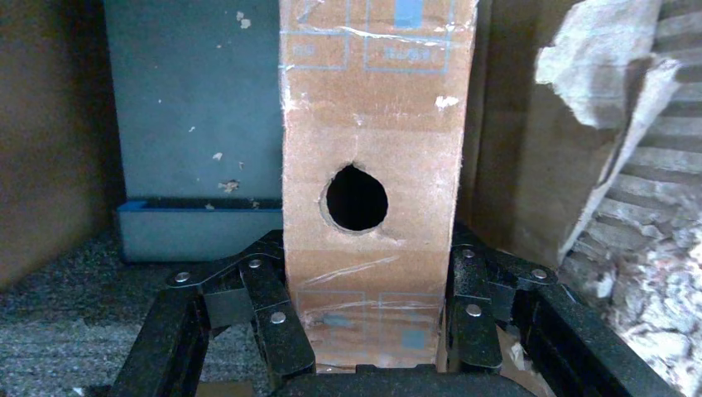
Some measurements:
Between the box at 369,99 and pixel 36,226, what's closest to the camera?
the box at 369,99

What's the 3D distance pixel 391,167 to pixel 36,226?
24.2 centimeters

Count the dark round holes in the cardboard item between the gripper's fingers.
There is one dark round hole in it.

Which is the more faraway one, pixel 77,282 or pixel 469,343?
pixel 77,282

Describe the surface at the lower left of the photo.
It is a rough, speckled dark grey surface.

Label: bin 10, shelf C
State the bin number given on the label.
Bin 10

is pixel 391,167 behind pixel 233,199 depth-wise
(Y/N)
N

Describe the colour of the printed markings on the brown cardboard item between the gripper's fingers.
The printed markings are light blue.

